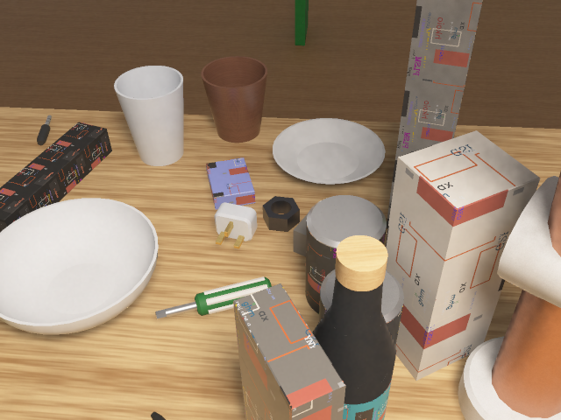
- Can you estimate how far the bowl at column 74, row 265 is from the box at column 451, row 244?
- 419 millimetres
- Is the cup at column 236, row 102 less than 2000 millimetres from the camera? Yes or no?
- yes
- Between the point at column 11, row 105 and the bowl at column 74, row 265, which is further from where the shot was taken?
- the point at column 11, row 105
